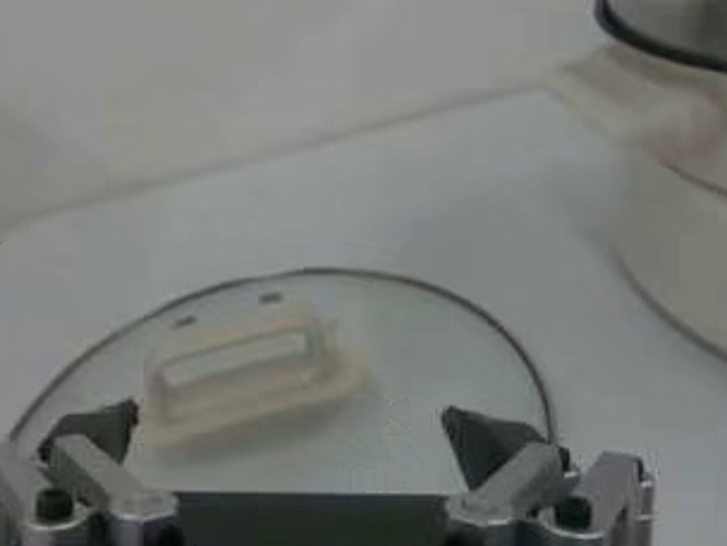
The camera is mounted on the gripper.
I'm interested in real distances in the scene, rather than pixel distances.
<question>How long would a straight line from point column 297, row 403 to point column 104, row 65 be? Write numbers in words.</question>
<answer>Thirty-nine centimetres.</answer>
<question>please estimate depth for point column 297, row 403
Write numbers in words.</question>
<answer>Thirty-seven centimetres.</answer>
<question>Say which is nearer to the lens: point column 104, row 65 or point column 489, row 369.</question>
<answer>Point column 489, row 369.</answer>
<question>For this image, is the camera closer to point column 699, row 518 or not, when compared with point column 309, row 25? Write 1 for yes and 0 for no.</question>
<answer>1</answer>
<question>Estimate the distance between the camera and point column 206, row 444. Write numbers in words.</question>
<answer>Thirty-nine centimetres.</answer>
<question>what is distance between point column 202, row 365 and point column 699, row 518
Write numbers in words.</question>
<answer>Twenty-two centimetres.</answer>
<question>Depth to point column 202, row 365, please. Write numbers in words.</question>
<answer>Thirty-seven centimetres.</answer>
